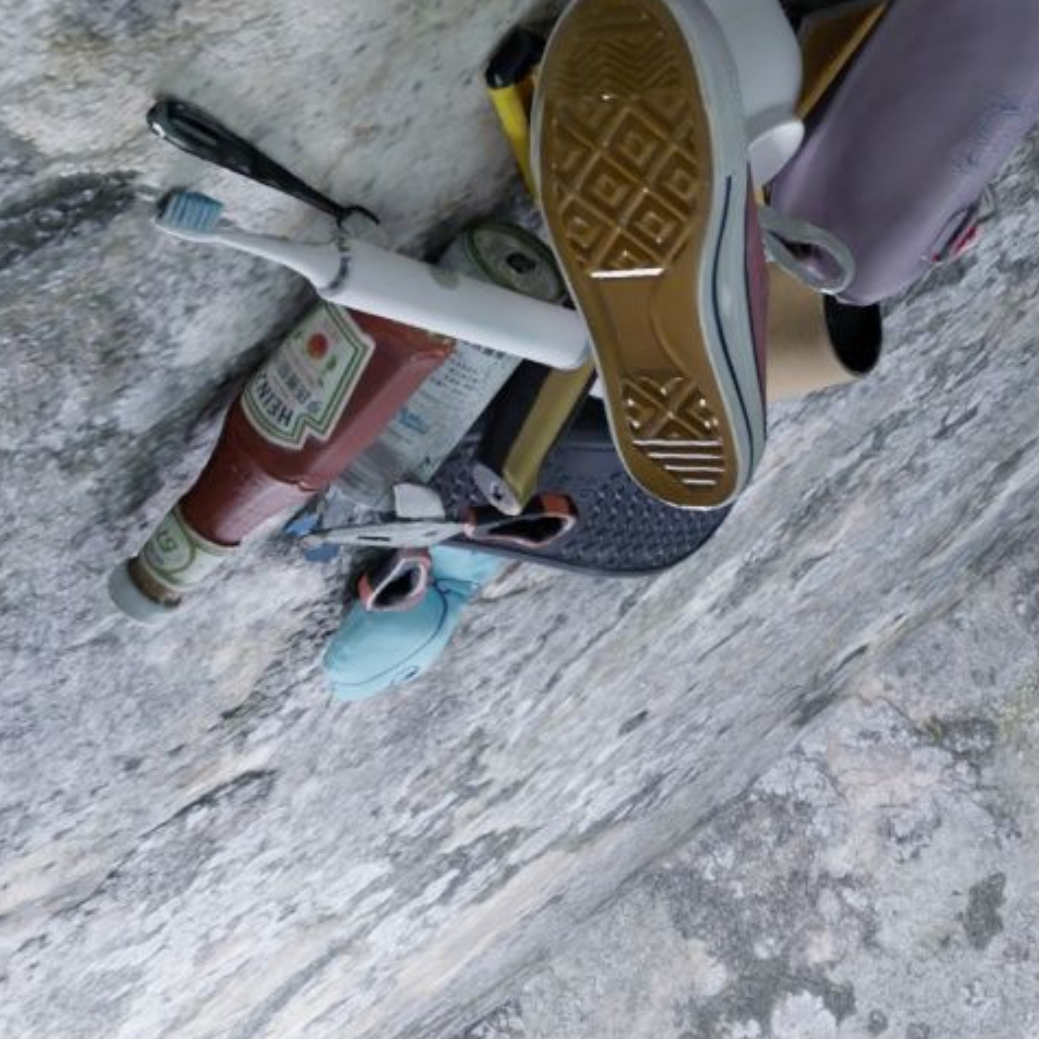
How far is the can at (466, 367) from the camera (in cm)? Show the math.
Edge pixels: (531, 234), (348, 502)
Real size across the line of sight: about 15.1 cm
Size in the image = sqrt((531 - 348)^2 + (502 - 234)^2) = 325 px
Focal length: about 2000 px
Depth = focal length * real size / size in the image = 2000 * 15.1 / 325 = 92.9 cm
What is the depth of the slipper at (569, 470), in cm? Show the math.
Edge pixels: (449, 507), (730, 507)
Real size across the line of sight: about 15.8 cm
Size in the image = 730 - 449 = 281 px
Depth = focal length * real size / size in the image = 2000 * 15.8 / 281 = 112.5 cm
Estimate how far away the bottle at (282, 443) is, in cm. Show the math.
Edge pixels: (392, 322), (126, 614)
Real size across the line of sight: about 17.5 cm
Size in the image = sqrt((392 - 126)^2 + (614 - 322)^2) = 395 px
Depth = focal length * real size / size in the image = 2000 * 17.5 / 395 = 88.6 cm
